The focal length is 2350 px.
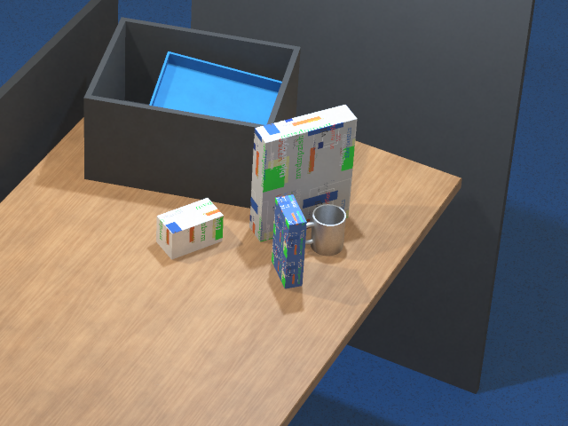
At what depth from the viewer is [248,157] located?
4.903 meters

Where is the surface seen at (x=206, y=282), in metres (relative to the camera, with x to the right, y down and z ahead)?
(-0.159, 0.143, 4.804)

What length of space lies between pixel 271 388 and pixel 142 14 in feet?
8.761

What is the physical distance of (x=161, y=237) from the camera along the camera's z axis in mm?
4858

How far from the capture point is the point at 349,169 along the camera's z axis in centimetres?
489.2

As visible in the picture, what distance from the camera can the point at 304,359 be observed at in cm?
464.4

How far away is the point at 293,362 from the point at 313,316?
5.61 inches

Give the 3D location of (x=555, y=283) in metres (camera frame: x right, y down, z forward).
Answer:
(0.717, 0.187, 6.212)

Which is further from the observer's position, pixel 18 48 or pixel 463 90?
pixel 18 48

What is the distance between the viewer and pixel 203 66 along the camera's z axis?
201.11 inches

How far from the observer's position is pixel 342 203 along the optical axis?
4947 millimetres

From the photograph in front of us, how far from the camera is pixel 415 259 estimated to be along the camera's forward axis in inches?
224.76

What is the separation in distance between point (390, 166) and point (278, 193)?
0.376 m

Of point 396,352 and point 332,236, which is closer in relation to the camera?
point 332,236

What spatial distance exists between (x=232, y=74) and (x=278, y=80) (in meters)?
0.100

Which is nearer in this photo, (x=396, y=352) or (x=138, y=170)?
(x=138, y=170)

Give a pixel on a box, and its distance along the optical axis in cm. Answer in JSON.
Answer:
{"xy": [302, 165], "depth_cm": 482.3}

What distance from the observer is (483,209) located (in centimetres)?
551.4
